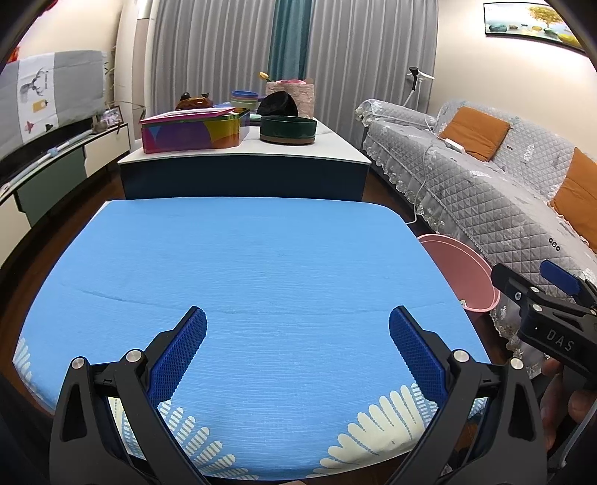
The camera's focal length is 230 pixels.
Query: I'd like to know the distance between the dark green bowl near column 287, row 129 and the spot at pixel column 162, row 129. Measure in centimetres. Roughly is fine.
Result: They're about 29cm apart.
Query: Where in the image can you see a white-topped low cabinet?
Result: column 246, row 157
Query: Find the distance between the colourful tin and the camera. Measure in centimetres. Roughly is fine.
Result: Somewhere near 42cm.
